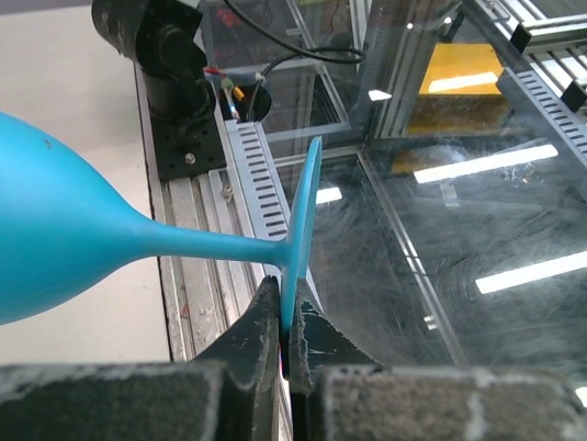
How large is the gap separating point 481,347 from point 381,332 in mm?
84

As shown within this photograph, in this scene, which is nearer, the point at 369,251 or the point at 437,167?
the point at 369,251

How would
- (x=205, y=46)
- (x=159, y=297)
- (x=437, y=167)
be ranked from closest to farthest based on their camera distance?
(x=159, y=297) → (x=437, y=167) → (x=205, y=46)

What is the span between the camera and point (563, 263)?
0.40m

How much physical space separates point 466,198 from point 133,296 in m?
0.34

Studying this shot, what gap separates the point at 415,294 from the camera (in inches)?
14.74

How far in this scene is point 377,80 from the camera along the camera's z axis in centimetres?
54.0

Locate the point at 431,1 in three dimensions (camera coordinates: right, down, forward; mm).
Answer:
(208, -329, 650)

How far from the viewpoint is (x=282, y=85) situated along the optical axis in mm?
525

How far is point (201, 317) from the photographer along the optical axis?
357 mm

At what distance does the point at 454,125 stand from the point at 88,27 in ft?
1.62

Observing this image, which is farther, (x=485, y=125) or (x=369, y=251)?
(x=485, y=125)

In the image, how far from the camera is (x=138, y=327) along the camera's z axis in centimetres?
35.0

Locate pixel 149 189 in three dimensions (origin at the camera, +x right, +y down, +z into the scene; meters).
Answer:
(-0.146, -0.032, 0.435)

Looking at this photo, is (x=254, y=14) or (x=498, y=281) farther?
(x=254, y=14)

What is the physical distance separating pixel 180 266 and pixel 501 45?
0.53 metres

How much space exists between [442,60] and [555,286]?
1.088 ft

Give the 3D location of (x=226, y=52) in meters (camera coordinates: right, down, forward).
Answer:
(-0.087, -0.218, 0.560)

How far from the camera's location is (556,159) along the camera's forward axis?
478 mm

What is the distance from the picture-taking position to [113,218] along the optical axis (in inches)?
5.21

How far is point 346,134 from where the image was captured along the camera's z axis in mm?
484

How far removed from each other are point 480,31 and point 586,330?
0.44 meters

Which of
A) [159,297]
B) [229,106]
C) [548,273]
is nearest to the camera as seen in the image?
[159,297]
